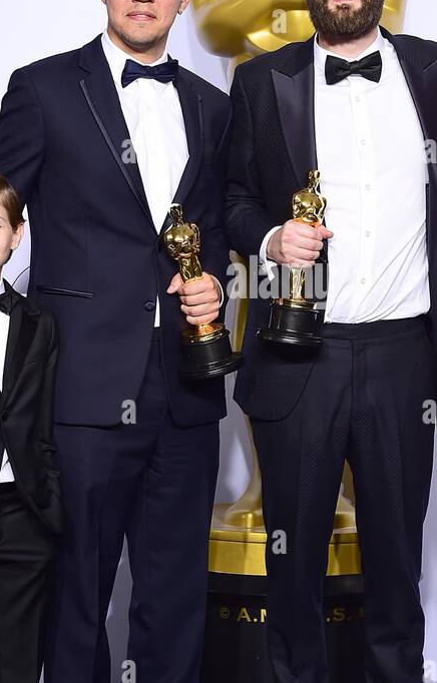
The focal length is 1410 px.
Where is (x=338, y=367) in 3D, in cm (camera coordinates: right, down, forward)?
(25, 5, 299)

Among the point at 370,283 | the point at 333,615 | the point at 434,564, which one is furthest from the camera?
the point at 434,564

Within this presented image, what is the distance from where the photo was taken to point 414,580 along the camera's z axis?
10.2 ft

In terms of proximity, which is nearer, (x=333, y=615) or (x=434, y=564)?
(x=333, y=615)

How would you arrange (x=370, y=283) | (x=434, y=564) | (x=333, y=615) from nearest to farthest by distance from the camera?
(x=370, y=283) → (x=333, y=615) → (x=434, y=564)

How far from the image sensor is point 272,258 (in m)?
2.86

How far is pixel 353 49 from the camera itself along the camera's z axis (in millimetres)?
3073

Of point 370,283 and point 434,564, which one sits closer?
point 370,283

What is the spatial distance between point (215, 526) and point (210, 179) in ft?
3.34

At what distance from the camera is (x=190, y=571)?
3200 mm

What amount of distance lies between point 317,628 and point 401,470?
0.40 metres

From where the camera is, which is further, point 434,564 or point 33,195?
point 434,564

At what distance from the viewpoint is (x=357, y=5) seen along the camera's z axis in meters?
2.97

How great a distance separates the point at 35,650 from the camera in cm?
304

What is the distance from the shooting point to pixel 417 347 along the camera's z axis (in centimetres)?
304

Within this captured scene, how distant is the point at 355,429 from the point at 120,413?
50 centimetres

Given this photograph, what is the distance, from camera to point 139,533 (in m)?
3.18

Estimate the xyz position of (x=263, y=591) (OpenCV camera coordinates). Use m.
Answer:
(0.11, 0.63, 3.54)

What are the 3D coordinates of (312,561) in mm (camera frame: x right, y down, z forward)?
(204, 477, 3065)

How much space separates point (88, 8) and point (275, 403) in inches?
72.9

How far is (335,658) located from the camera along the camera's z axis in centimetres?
355

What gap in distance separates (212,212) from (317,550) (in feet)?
2.56

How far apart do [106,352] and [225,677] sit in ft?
3.33
